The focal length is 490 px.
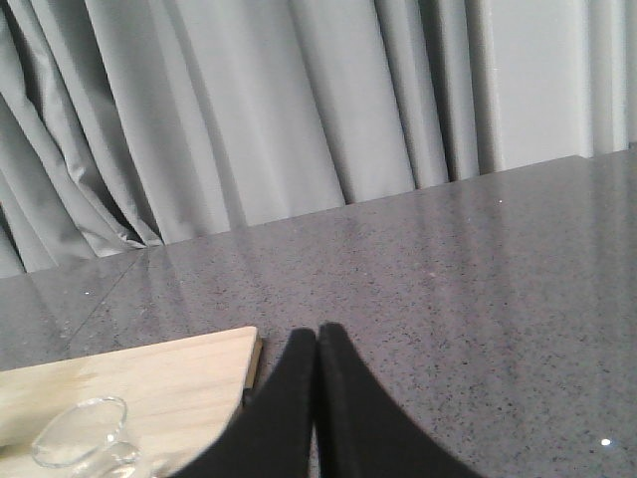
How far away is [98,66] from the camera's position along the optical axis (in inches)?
27.02

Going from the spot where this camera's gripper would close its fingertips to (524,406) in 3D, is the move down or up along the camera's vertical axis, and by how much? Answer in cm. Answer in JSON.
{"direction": "down", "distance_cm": 7.9}

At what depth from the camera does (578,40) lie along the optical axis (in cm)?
66.9

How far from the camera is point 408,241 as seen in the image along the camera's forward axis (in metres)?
0.574

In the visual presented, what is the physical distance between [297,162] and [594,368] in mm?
499

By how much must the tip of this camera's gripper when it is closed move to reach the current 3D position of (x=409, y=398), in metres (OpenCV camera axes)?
(0.059, 0.084, 0.216)

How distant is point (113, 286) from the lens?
0.646m

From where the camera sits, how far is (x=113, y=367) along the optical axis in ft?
1.378

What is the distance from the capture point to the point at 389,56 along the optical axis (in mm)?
685

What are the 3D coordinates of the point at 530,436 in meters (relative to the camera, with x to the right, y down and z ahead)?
(0.120, 0.120, 0.284)

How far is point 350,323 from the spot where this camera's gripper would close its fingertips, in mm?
325

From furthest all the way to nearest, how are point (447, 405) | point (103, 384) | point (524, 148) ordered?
point (524, 148) > point (103, 384) > point (447, 405)

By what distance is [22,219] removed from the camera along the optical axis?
750 mm

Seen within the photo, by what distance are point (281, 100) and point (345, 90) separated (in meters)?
0.095

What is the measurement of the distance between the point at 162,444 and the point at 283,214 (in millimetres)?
477

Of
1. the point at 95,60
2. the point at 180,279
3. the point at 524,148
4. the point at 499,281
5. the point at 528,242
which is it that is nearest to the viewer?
the point at 499,281

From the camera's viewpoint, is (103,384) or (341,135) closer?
(103,384)

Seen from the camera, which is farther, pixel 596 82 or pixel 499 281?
pixel 596 82

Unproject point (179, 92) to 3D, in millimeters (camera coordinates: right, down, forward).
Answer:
(-210, -201, 722)

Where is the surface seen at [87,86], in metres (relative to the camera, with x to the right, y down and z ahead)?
(-0.322, -0.195, 0.674)

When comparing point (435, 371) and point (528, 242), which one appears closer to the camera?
point (435, 371)

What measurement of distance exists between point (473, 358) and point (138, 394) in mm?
253

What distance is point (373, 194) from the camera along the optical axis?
0.761 meters

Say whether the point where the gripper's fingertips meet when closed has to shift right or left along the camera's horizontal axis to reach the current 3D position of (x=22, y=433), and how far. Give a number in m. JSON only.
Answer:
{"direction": "left", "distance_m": 0.223}

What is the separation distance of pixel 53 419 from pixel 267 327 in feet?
0.601

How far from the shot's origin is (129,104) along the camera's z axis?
2.261ft

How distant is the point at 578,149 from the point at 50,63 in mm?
757
